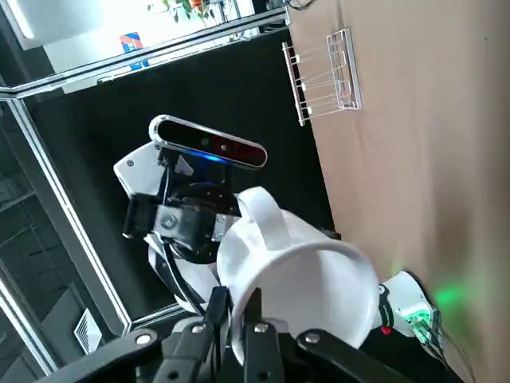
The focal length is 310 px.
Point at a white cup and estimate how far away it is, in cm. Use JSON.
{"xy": [317, 282], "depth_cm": 18.3}
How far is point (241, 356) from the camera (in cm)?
12.8
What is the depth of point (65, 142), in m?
1.325
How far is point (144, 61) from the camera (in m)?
1.350
